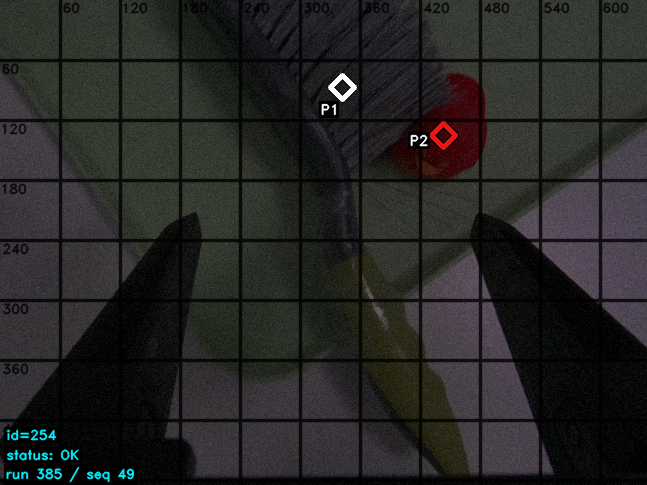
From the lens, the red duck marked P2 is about 7.5 inches away.
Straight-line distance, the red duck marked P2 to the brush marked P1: 1.9 inches.
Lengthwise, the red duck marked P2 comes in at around 1.9 inches.
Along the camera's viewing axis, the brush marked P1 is 7.5 inches out.
